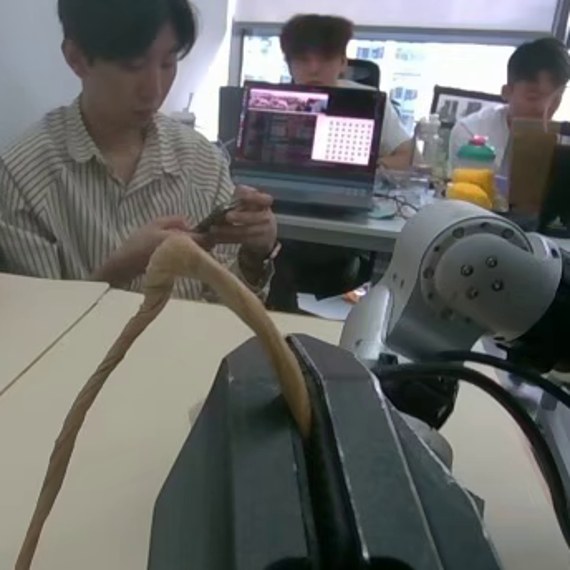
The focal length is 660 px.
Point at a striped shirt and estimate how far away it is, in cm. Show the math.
Location: (60, 209)
Endpoints: (62, 108), (127, 236)
Apparent size = sqrt((127 - 62)^2 + (236 - 108)^2) = 144 px
True size: about 21.7 cm
Distance = focal length * true size / apparent size = 660 * 21.7 / 144 = 99.5 cm
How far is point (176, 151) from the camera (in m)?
1.03
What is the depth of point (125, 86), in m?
0.93
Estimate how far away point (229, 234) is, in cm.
95.4
